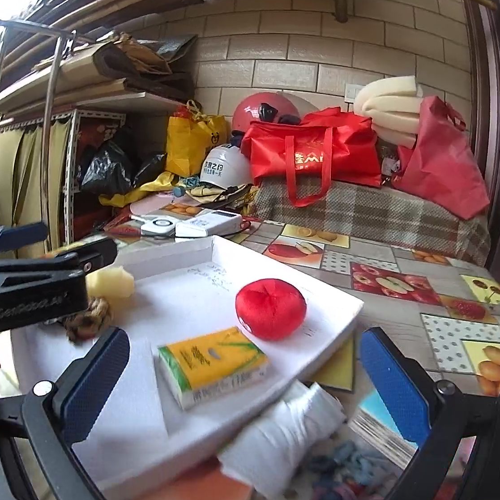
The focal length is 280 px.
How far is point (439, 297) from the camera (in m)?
0.370
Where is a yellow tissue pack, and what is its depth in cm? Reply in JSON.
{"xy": [214, 364], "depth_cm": 18.5}
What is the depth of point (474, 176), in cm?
53.5
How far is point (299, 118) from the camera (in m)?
0.865
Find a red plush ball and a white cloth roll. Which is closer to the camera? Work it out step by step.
Red plush ball: at (270, 309), depth ≈ 24.4 cm
White cloth roll: at (283, 435), depth ≈ 13.3 cm
Compare the depths: 13.3 < 24.4
Closer to the camera: white cloth roll
